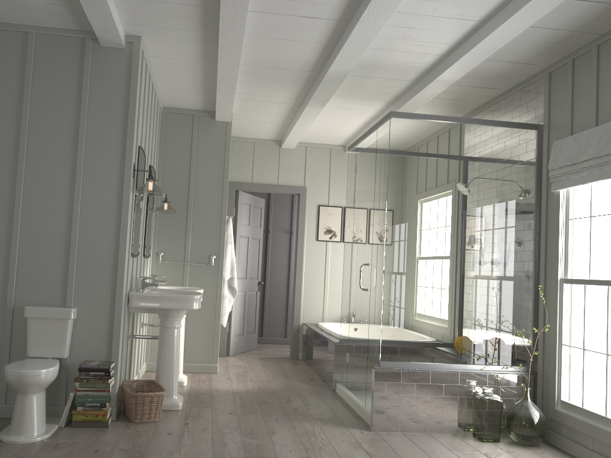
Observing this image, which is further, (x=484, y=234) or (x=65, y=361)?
(x=484, y=234)

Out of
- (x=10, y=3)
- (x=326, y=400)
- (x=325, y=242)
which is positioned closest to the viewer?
(x=10, y=3)

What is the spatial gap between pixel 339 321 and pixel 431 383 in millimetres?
2928

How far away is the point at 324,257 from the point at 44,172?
12.7 ft

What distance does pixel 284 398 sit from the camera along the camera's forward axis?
4.64 metres

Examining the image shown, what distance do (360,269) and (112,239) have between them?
1.94 meters

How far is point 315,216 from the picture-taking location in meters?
6.86

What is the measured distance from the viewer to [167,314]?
4062 millimetres

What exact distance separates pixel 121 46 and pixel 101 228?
133 cm

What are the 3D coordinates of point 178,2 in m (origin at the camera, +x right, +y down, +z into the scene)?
(-0.81, -1.43, 3.34)

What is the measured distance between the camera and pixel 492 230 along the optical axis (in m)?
4.15

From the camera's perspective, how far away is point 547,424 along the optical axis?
12.9 ft

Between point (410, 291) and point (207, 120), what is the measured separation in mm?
2963

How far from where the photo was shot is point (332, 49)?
3989 millimetres

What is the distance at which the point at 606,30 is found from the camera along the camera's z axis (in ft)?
11.8

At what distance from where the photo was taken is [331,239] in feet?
22.5

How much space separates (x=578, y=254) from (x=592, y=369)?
2.55 ft

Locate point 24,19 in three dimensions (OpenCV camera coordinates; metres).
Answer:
(-1.97, -1.47, 3.62)

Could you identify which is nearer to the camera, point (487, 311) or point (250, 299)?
point (487, 311)

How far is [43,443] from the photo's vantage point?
3093mm

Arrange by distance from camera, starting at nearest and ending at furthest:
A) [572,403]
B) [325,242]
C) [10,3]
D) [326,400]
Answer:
[10,3], [572,403], [326,400], [325,242]

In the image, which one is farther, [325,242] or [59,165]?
[325,242]

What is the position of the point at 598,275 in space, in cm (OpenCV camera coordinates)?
(191, 31, 362)
